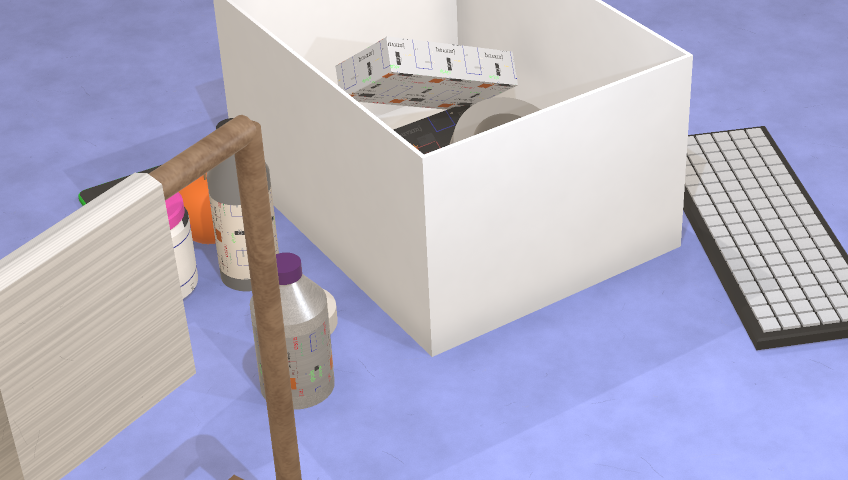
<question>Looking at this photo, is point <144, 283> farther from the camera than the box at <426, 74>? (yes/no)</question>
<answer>No.</answer>
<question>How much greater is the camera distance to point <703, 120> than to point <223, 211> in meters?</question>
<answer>~0.28 metres.</answer>
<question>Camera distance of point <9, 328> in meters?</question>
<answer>~0.96 metres.</answer>
